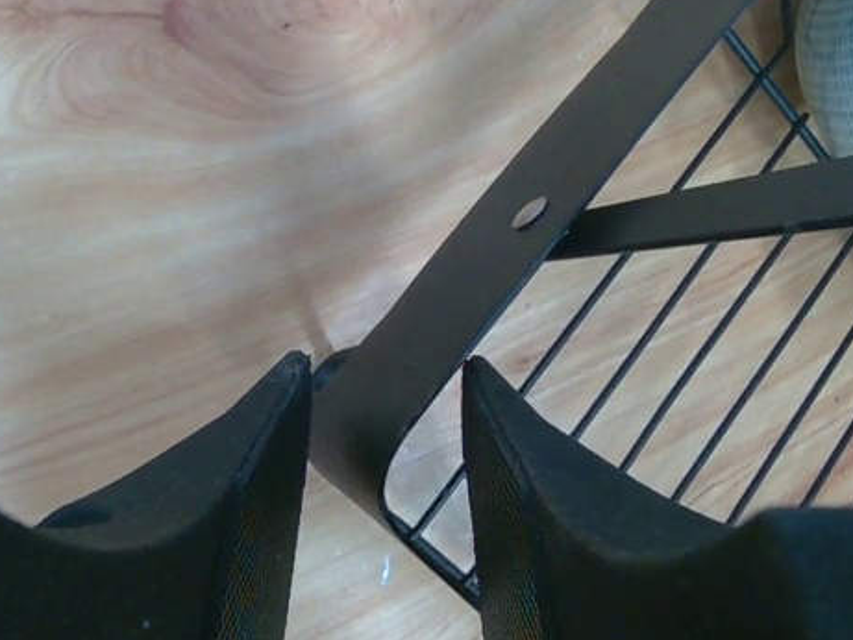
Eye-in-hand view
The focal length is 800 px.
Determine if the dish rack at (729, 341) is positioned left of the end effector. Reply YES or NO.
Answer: NO
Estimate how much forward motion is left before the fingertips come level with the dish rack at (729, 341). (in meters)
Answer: 0.055
